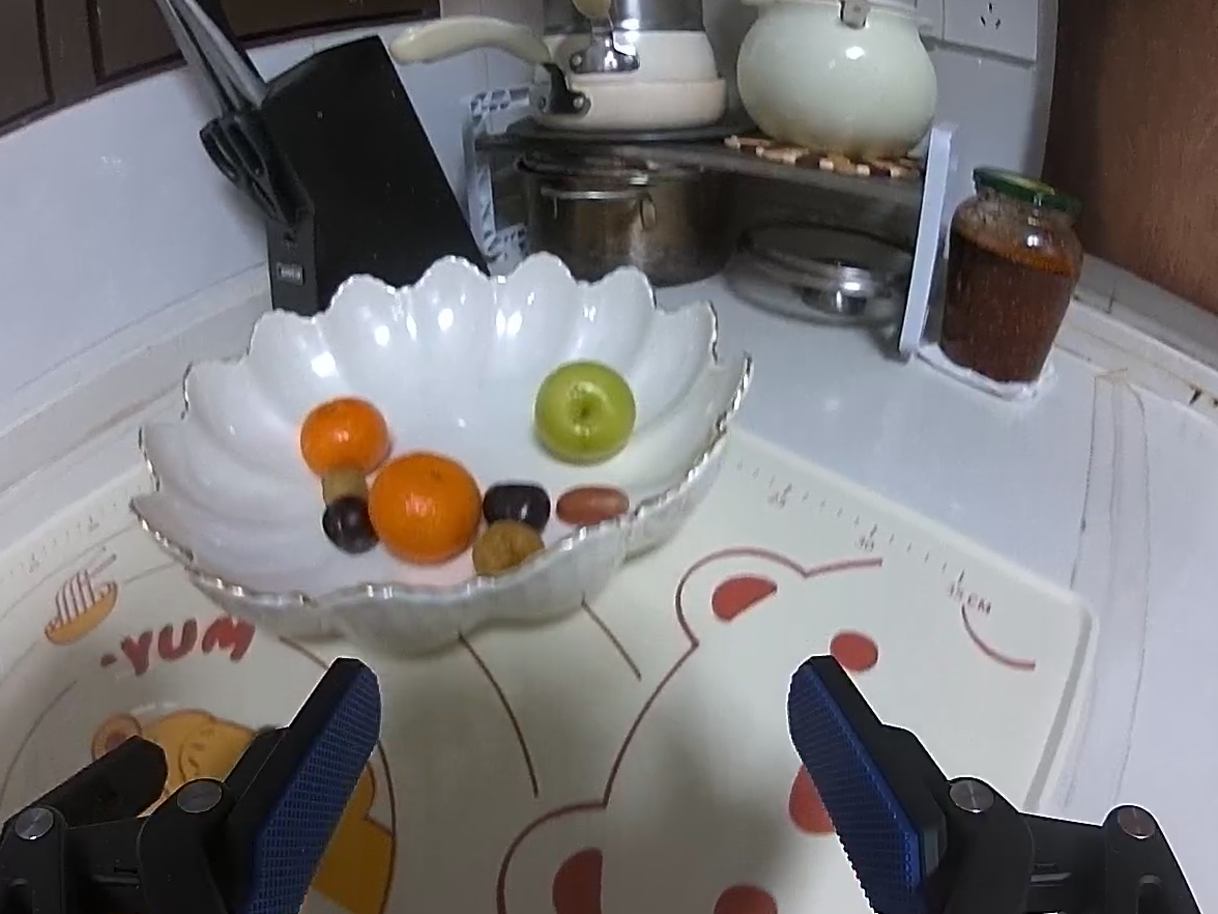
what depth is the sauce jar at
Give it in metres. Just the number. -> 0.329
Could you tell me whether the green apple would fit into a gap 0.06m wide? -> yes
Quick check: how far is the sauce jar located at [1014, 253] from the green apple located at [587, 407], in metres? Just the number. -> 0.307
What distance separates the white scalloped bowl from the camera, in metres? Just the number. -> 0.385
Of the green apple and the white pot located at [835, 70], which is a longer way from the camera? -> white pot
